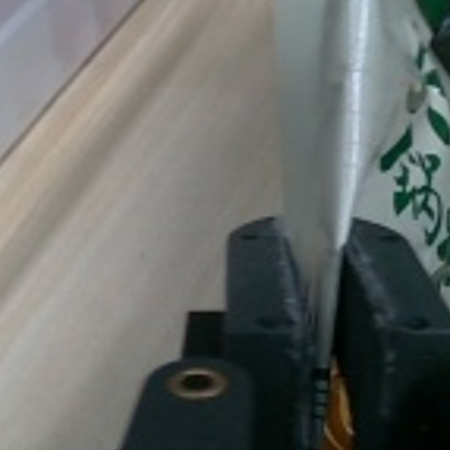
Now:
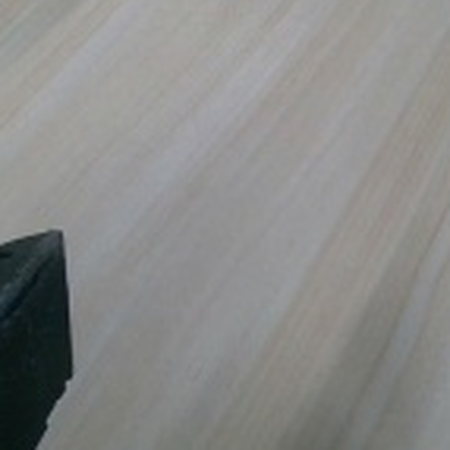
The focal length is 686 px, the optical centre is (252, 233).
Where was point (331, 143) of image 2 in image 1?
out of view
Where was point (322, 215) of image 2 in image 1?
out of view
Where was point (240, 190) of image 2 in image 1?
out of view
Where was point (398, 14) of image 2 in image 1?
hidden
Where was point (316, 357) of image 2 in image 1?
out of view
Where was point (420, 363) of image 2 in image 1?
out of view
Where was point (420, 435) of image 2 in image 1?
out of view
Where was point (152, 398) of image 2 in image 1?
out of view
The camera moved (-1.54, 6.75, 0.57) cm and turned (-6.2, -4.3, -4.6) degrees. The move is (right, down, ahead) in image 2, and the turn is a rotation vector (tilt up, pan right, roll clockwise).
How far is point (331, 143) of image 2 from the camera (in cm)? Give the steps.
In image 1: out of view, so can't triangulate
Depth by eye: about 17.5 cm
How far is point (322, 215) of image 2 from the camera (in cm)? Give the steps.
In image 1: out of view, so can't triangulate
Depth by eye: about 16.5 cm
